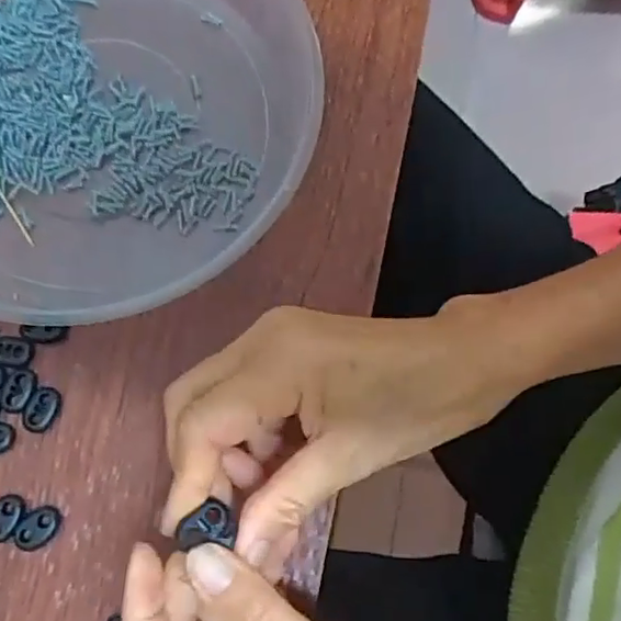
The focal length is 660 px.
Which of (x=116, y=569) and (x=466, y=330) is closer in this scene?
(x=466, y=330)

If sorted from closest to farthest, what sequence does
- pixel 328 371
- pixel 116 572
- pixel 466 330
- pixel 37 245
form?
pixel 328 371 < pixel 466 330 < pixel 116 572 < pixel 37 245

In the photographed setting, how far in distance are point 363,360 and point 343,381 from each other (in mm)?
10

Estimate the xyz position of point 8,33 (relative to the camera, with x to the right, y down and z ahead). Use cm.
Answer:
(-17.0, -15.6, 36.8)

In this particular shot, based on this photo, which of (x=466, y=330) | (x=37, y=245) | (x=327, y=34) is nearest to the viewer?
(x=466, y=330)

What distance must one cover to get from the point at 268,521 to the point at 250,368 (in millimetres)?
56

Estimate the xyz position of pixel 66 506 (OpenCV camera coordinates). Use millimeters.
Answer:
(-117, 93, 306)

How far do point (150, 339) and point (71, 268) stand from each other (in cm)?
5.6

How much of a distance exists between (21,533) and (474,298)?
225 millimetres

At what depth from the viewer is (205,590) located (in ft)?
0.717

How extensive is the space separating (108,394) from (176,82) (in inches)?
6.75

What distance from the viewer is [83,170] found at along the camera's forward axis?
34.5cm

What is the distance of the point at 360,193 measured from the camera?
1.176 ft

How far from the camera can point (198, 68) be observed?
363 millimetres

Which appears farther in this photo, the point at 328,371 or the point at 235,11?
the point at 235,11

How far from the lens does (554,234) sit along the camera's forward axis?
0.446 m

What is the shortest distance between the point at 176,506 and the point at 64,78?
0.248 m

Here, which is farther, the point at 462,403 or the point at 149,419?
the point at 149,419

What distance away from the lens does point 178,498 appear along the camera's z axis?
0.774 feet

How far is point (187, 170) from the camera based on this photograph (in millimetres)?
346

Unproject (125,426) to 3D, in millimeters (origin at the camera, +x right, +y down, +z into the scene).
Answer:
(-90, 56, 314)

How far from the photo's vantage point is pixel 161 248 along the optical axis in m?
0.335

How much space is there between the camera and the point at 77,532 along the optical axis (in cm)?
30.1
